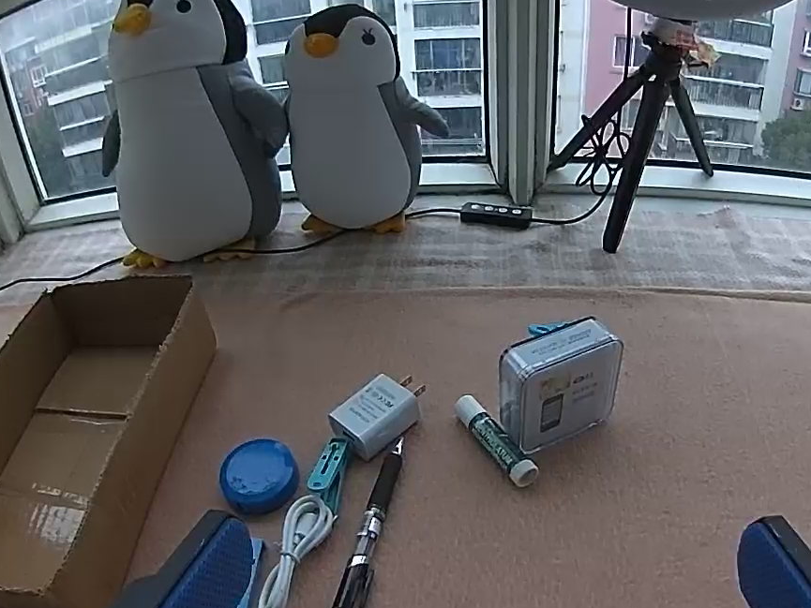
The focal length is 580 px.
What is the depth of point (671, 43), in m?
0.430
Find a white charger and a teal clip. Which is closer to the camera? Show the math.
White charger: at (382, 411), depth ≈ 35.0 cm
Teal clip: at (325, 479), depth ≈ 30.8 cm
Compare the depths: 30.8 < 35.0
Closer: teal clip
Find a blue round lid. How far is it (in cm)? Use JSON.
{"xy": [257, 475], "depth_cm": 32.3}
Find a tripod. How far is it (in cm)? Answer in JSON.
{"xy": [658, 77], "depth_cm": 46.5}
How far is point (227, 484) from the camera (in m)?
0.317
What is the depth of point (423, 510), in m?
0.323
